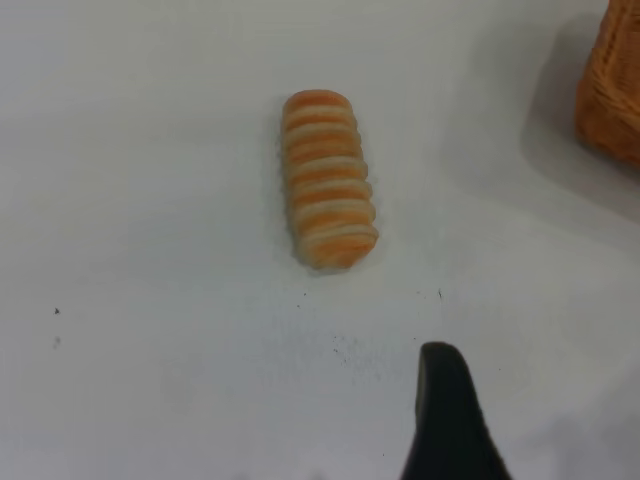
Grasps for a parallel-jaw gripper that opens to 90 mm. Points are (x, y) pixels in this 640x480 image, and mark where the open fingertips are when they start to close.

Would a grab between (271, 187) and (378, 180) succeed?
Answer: Yes

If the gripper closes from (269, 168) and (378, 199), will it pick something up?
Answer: Yes

